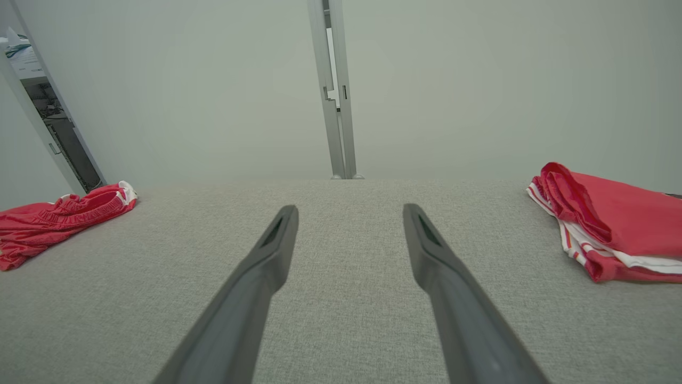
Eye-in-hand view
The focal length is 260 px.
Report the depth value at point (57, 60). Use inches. 33.9 inches.
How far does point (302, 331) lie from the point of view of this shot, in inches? 8.9 inches.
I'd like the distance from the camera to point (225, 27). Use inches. 27.6 inches.
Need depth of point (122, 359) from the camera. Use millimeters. 225 millimeters.
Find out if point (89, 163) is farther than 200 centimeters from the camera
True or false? False.
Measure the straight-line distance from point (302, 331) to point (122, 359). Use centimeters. 16.5 centimeters.
